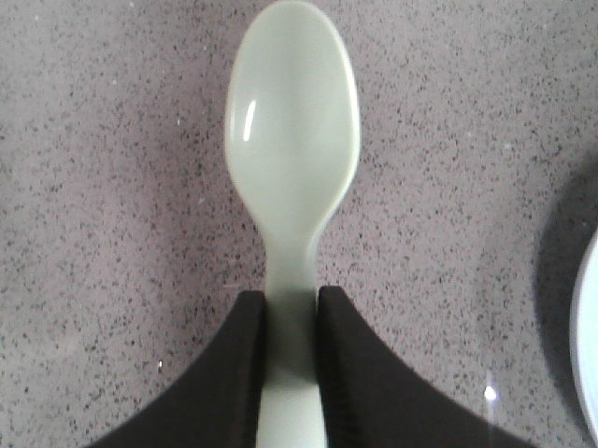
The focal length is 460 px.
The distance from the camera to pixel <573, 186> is 0.272 m.
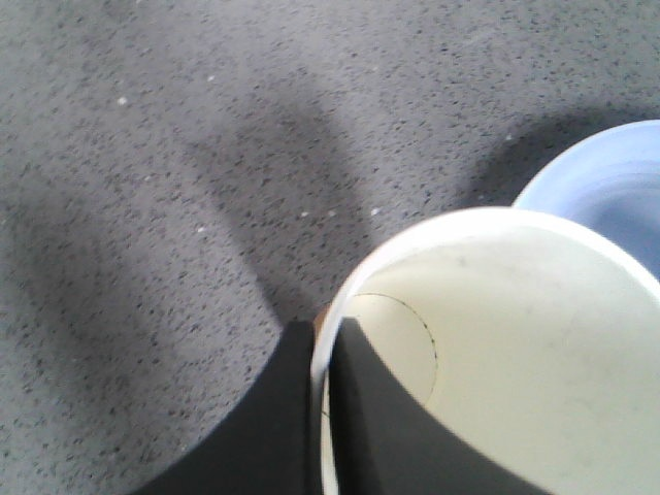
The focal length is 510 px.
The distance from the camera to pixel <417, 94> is 0.289 m.
